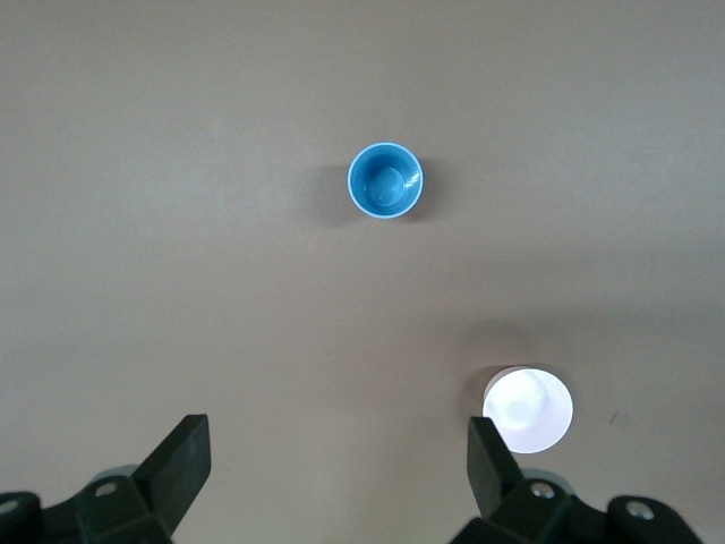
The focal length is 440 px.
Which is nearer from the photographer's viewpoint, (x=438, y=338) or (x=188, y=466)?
(x=188, y=466)

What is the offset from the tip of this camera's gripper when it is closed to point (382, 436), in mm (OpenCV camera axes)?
(34, 169, 469)

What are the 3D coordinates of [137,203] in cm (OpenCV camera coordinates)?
(-31.3, -10.1, 59.8)

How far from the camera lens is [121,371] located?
63.2 centimetres

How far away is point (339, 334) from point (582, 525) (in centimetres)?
52.3

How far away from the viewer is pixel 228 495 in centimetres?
65.3

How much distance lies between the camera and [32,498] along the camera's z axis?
10.1cm

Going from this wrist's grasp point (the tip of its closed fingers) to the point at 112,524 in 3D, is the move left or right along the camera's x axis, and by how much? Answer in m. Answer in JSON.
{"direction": "left", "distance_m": 0.042}

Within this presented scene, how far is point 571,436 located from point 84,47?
85.3 cm

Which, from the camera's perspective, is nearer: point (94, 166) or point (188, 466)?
point (188, 466)

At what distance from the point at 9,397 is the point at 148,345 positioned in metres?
0.23

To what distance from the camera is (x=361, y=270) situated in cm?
60.2

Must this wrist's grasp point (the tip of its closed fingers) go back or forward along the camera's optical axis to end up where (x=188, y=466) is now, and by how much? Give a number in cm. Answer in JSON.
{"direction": "back", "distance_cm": 3.1}

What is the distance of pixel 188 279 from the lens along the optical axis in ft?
2.00

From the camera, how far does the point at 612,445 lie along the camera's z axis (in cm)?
62.5

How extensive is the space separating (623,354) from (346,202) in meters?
0.44

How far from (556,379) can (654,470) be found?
21.5 cm

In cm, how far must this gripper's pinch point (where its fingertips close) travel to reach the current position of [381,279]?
44.3

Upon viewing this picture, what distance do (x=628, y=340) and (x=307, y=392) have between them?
454mm

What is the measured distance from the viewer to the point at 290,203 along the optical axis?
593 millimetres

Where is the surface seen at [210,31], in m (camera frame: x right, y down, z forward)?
(-0.202, -0.319, 0.565)

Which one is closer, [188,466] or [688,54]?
[188,466]

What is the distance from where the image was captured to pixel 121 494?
0.10 metres

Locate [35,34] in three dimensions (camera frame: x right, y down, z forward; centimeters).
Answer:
(-43.2, -31.7, 57.2)

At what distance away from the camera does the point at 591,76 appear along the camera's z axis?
1.832 feet
